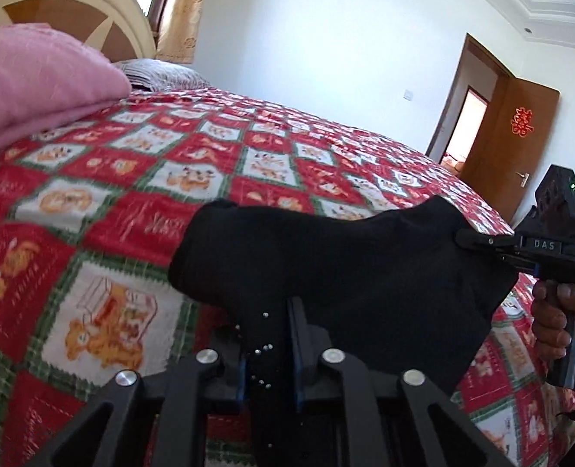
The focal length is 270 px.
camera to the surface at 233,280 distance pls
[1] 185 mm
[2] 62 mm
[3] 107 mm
[3] 107 mm
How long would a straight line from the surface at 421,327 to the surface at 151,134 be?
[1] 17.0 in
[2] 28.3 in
[1] 17.0 in
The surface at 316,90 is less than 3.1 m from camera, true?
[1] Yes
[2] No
[1] Yes
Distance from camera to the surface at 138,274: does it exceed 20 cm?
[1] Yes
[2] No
[2] No
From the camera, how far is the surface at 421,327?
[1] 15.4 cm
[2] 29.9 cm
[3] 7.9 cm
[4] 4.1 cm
[1] 15.4 cm
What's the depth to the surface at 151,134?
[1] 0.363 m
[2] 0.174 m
[1] 0.363 m
